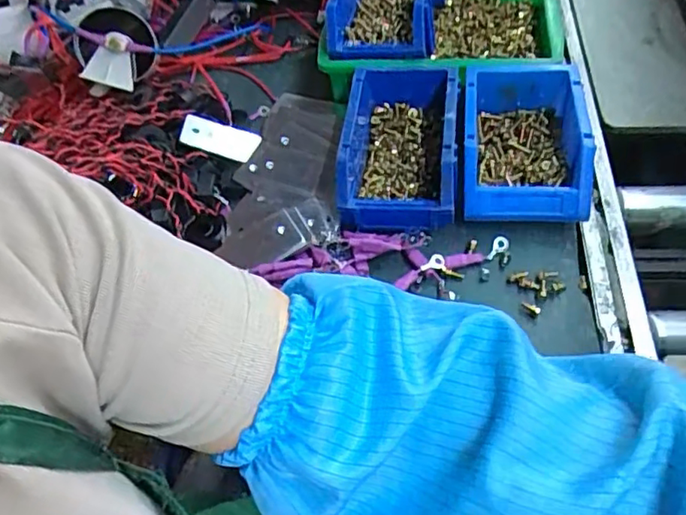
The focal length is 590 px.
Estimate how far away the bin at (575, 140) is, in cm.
54.8
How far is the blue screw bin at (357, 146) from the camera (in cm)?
55.6
